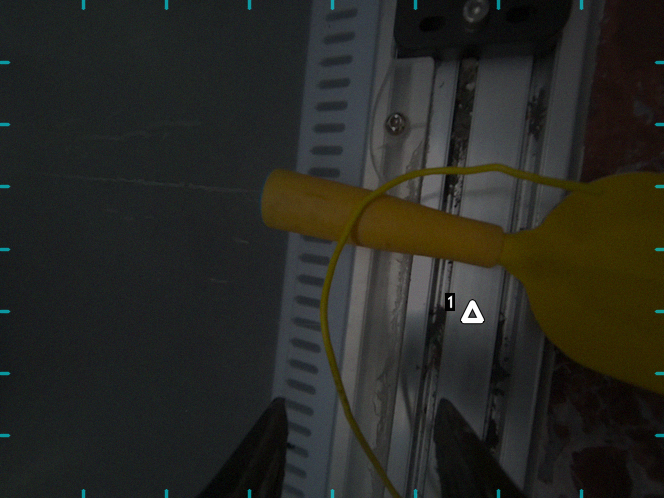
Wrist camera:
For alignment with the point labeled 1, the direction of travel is right.
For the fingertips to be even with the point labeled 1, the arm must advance 4 cm.
